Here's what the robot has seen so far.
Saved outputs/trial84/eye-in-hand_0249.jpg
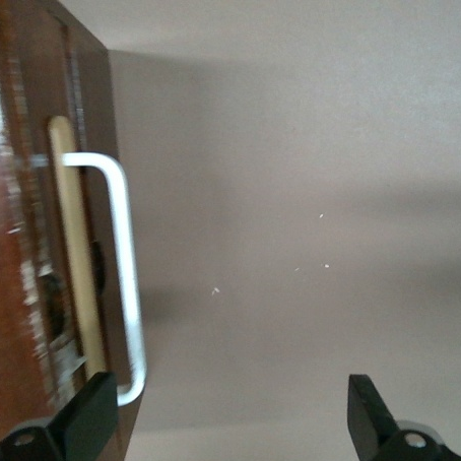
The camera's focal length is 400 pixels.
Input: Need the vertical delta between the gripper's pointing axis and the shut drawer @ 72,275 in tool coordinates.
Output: up by 4.0 centimetres
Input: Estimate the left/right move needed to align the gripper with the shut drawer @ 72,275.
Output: left by 9.9 centimetres
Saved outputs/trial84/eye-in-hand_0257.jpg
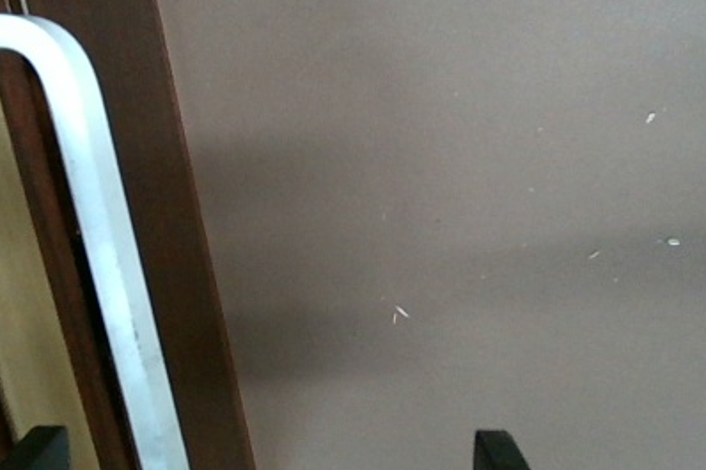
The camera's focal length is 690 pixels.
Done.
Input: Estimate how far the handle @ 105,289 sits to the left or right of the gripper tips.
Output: left by 3.9 centimetres
